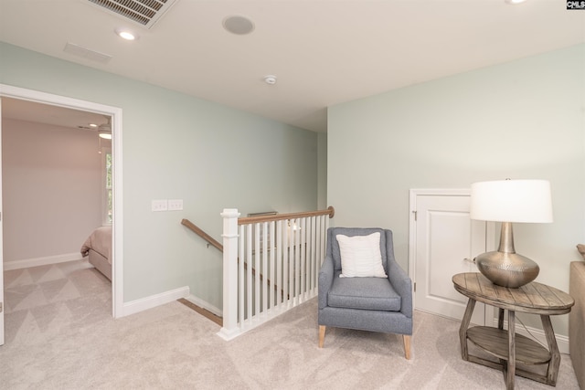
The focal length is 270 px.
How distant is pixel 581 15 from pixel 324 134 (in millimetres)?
3709

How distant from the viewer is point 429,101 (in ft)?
8.93

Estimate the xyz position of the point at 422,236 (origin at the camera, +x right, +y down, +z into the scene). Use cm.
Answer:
(133, 42, 276)

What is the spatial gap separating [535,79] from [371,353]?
2.55m

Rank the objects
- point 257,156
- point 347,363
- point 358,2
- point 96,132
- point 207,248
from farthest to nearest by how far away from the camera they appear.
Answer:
point 96,132 → point 257,156 → point 207,248 → point 347,363 → point 358,2

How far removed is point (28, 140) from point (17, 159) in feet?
1.13

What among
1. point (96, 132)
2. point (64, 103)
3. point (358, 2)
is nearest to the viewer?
point (358, 2)

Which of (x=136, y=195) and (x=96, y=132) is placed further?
(x=96, y=132)

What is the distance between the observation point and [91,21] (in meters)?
1.81

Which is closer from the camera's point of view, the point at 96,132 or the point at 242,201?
the point at 242,201

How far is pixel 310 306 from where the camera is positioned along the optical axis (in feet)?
9.42

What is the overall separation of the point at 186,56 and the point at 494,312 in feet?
11.4

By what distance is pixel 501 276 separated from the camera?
5.89 feet

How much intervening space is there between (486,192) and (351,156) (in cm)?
165

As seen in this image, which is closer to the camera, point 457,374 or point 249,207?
point 457,374

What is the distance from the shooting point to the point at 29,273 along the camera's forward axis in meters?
3.96

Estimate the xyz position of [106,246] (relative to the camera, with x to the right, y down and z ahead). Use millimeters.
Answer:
(-2616, 720, 3803)

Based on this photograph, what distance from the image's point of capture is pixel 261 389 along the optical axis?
1653 mm

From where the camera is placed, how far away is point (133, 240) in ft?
8.94

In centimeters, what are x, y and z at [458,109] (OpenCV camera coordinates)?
(157, -81, 256)

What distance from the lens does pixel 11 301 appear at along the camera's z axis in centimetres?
291

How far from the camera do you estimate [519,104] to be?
2.27m

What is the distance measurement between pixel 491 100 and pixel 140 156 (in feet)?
11.0
